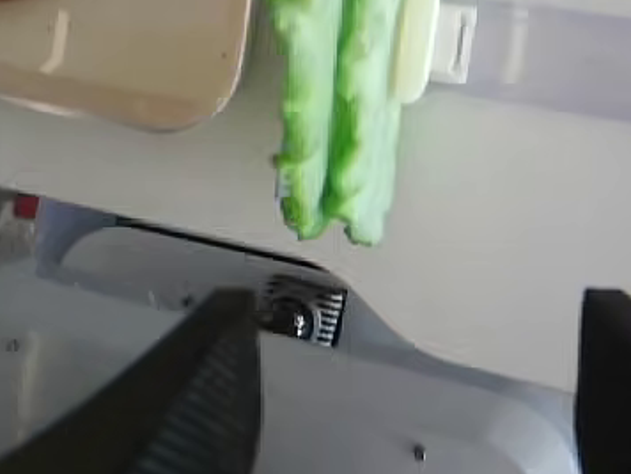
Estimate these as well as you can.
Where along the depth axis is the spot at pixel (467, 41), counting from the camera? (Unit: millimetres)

approximately 282 millimetres

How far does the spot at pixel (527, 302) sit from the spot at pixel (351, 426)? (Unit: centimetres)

approximately 30.3 centimetres

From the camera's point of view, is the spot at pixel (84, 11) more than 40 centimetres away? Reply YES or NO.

NO

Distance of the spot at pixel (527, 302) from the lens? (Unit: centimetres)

approximately 29.5 centimetres

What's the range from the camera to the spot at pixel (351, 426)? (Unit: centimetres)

approximately 57.8 centimetres

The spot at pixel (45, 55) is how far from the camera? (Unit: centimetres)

approximately 34.1 centimetres

